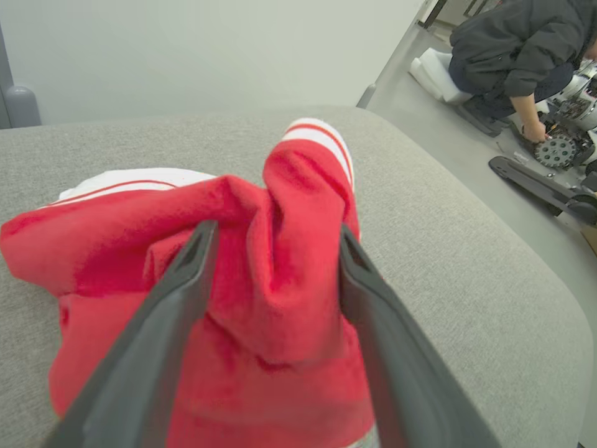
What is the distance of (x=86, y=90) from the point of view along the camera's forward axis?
476mm

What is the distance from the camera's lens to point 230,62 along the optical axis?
0.61m

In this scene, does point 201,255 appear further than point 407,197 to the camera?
No

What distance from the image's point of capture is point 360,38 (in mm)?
806

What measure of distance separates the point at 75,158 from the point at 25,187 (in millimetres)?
47

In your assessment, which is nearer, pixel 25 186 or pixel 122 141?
pixel 25 186

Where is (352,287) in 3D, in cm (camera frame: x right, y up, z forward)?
(1.4, -1.7, 8.3)

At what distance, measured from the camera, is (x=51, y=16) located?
371 millimetres

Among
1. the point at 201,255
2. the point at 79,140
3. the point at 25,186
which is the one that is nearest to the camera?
the point at 201,255

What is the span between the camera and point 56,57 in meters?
0.41

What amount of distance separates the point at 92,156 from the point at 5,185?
0.222ft

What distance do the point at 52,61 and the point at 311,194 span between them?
1.800ft

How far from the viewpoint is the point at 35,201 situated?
0.19m

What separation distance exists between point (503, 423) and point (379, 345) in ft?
0.89

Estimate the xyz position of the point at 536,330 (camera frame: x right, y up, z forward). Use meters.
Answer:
(0.258, -0.115, 0.355)

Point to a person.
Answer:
(519,50)

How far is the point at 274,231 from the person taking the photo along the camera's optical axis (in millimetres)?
100

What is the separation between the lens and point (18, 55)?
379 millimetres
